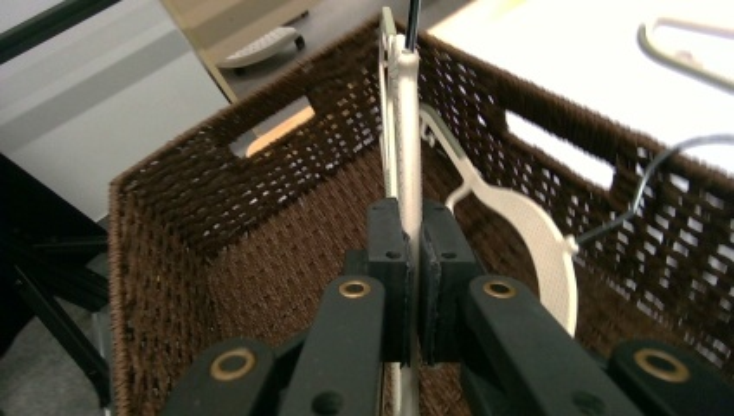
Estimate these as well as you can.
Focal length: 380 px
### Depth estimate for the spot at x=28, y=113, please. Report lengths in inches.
I'd estimate 41.5 inches.

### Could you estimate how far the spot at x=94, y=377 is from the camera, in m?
Maybe 0.925 meters.

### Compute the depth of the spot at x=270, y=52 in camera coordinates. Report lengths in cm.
Estimated at 175.5 centimeters.

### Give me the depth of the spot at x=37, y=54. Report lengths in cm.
The spot at x=37, y=54 sits about 100.6 centimeters away.

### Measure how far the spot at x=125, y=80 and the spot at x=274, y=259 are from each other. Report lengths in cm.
The distance is about 113.3 centimeters.

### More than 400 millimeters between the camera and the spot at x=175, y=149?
No.

